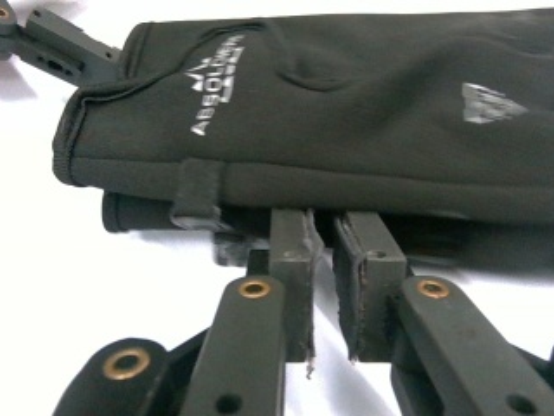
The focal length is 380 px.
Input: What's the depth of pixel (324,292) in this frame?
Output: Maybe 10.4 centimeters.
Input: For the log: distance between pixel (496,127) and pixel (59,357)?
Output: ~14.4 centimeters
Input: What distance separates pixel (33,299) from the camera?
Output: That's 13.3 centimeters.
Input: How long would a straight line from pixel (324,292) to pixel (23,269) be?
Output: The distance is about 11.1 centimeters.
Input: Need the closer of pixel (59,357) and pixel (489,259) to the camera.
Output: The nearer one is pixel (489,259).
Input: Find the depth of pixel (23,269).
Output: The camera is 13.9 centimeters from pixel (23,269).
